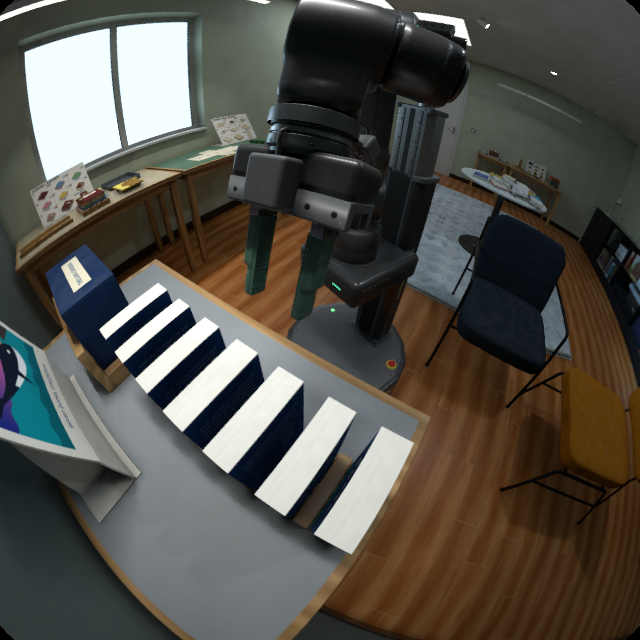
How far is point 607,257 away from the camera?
7.731 feet

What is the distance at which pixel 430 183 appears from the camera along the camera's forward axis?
663 mm

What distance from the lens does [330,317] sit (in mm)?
1287

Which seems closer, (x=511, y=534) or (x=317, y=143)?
(x=317, y=143)

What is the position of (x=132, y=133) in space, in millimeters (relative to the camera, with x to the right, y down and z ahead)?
(-1527, -1518, 1411)

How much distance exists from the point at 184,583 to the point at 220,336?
36.5cm

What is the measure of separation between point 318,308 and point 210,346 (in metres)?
1.048

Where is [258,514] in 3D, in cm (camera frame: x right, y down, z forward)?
(-8.6, 27.2, 29.7)

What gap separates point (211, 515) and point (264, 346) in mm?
315

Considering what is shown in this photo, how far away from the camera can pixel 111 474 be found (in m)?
0.290

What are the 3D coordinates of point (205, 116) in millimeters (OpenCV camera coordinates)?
(-1034, -1837, 1762)

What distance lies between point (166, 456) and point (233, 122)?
262.2cm

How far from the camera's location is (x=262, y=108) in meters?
2.212

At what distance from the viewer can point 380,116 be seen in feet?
1.366

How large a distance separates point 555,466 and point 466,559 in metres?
0.780

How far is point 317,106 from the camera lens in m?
0.129

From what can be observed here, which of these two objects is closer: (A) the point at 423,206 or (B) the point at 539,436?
(A) the point at 423,206

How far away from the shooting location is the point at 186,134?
1726 millimetres

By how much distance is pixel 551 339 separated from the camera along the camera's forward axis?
1.598m

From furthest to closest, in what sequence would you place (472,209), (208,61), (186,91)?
(472,209)
(186,91)
(208,61)

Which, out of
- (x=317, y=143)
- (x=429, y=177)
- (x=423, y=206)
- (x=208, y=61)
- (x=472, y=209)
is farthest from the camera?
(x=472, y=209)

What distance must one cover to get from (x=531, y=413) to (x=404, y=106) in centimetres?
168.4

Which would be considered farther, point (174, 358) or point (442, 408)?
point (442, 408)
